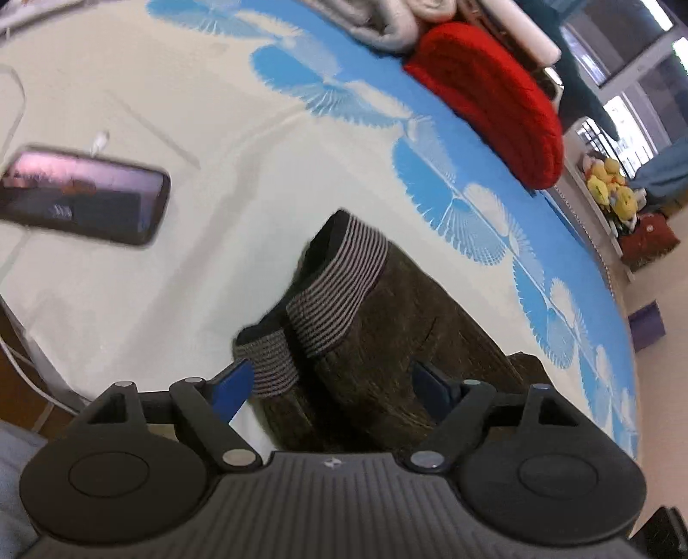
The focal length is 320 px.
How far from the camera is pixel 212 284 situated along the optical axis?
23.0 centimetres

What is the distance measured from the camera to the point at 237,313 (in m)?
0.232

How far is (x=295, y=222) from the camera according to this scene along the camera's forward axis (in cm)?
29.7

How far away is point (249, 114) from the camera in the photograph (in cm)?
33.1

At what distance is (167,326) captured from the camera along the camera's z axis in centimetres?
19.8

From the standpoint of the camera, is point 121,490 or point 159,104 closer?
point 121,490

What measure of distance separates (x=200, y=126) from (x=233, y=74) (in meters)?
0.139

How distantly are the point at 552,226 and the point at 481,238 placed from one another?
1.939ft

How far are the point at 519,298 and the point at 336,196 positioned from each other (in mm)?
364

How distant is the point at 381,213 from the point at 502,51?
2.434ft

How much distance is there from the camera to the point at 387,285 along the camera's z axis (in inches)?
9.29

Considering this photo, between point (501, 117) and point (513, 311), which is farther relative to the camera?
point (501, 117)

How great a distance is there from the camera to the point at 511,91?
63.6 centimetres

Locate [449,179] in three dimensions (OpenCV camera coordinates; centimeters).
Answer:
(20.5, -19.8, 53.0)

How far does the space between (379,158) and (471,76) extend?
1.780 feet

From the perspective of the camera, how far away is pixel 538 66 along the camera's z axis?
63.0 centimetres

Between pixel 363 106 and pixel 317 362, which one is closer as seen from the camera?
pixel 317 362

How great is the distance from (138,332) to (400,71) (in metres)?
0.874

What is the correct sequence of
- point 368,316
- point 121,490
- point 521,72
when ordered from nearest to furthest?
point 121,490
point 368,316
point 521,72

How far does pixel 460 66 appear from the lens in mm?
659

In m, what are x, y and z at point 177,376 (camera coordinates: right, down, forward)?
(-0.102, 0.056, 0.185)

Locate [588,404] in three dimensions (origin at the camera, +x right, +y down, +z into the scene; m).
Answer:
(0.566, 0.258, 0.519)

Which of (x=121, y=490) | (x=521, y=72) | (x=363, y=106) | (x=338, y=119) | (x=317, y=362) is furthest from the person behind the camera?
(x=521, y=72)
